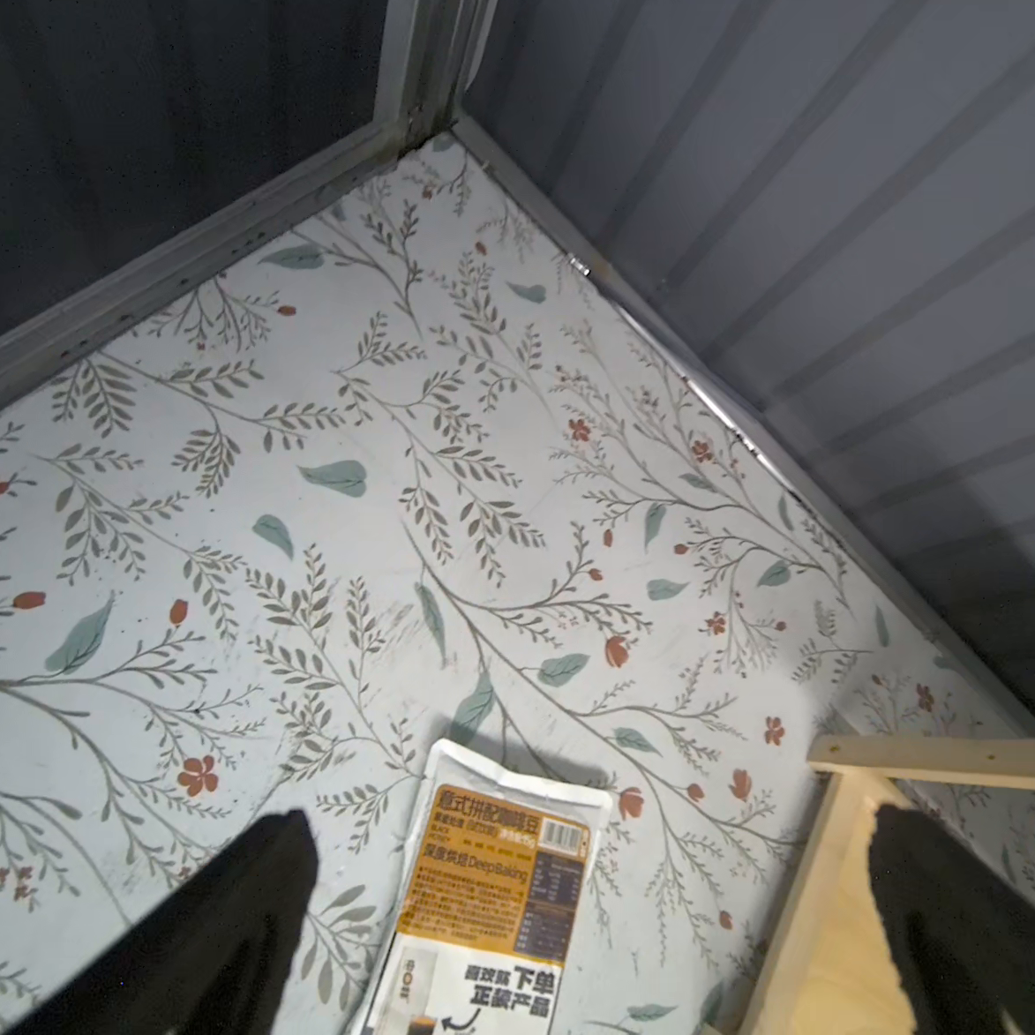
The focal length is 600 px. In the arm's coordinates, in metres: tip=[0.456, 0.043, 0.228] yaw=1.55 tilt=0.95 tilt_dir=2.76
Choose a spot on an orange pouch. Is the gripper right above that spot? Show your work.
Orange pouch: at (498, 902)
Spot straight below the gripper: (379, 795)
Gap right in the picture ≈ 0.054 m
Gap up in the picture ≈ -0.041 m
Picture right, in the arm's axes = (cos(yaw), sin(yaw)) = (cos(1.55), sin(1.55)) = (0.021, 1.000)
Picture up, in the arm's axes = (-sin(yaw), cos(yaw)) = (-1.000, 0.021)
Move = gap right * picture right + gap up * picture up = 0.054 * (0.021, 1.000) + (-0.041) * (-1.000, 0.021) = (0.042, 0.053) m
Goal = tip + move = (0.456, 0.043) + (0.042, 0.053) = (0.498, 0.096) m
Distance to move = sqrt(0.042^2 + 0.053^2) = 0.068 m
Lined up (within 0.02 m)? 0.068 >= 0.02, so no
